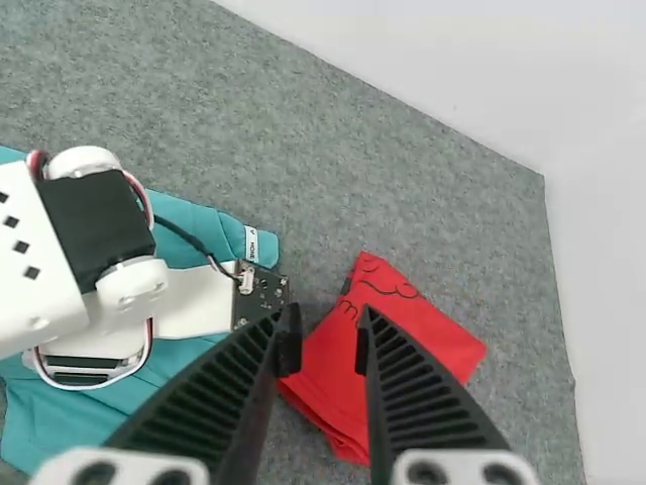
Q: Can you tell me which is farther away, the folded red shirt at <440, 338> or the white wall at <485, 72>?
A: The white wall
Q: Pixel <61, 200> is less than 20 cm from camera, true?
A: Yes
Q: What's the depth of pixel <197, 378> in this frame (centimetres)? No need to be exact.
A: 10 cm
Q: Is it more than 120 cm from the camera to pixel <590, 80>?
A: No
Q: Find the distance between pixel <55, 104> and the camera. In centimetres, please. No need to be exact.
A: 36 cm
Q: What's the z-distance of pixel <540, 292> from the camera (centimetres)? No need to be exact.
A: 57 cm
